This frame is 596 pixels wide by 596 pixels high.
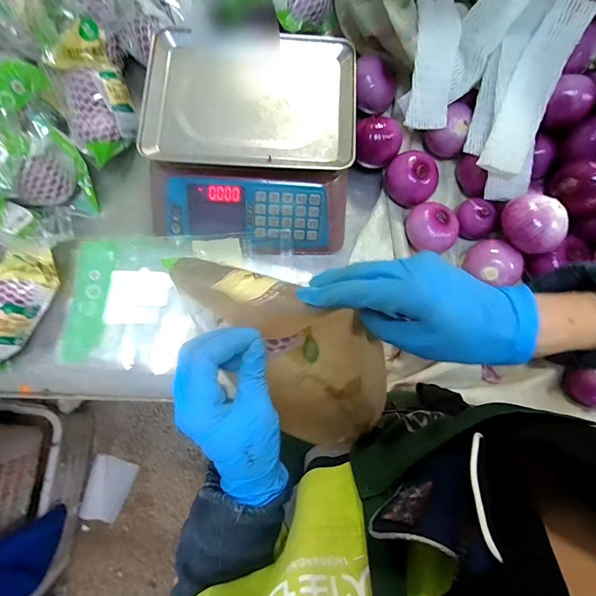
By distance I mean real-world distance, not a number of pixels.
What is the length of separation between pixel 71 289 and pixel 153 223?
7.35 inches

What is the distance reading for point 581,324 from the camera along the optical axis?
25.9cm

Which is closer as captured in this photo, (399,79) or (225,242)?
(225,242)

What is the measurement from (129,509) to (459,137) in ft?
5.225

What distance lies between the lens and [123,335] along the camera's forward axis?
59.8 centimetres

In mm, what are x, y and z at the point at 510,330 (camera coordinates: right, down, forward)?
(145, 22, 245)

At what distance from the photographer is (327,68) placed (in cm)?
59.8

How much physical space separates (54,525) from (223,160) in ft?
4.043

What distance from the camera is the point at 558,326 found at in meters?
0.256

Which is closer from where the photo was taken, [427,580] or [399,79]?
[427,580]

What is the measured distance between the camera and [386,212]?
25.39 inches

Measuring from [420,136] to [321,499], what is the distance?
0.637 metres

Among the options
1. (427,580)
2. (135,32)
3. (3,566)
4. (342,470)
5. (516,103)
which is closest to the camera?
(427,580)

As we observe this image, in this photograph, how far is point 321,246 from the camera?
0.615 m

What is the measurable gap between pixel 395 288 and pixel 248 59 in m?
0.540

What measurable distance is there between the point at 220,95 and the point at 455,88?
0.389 metres

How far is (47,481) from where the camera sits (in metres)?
1.107

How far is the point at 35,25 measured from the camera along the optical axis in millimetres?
535

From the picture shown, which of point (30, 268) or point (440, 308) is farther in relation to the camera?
point (30, 268)

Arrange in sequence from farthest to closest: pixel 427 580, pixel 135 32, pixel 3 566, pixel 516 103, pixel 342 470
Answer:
pixel 3 566 > pixel 135 32 > pixel 516 103 > pixel 342 470 > pixel 427 580

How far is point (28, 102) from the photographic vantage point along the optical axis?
0.580m

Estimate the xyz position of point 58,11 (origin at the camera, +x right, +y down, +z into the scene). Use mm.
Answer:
(-389, -466, 584)

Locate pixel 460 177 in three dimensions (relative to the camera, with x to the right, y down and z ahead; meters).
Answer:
(0.300, -0.222, 0.663)
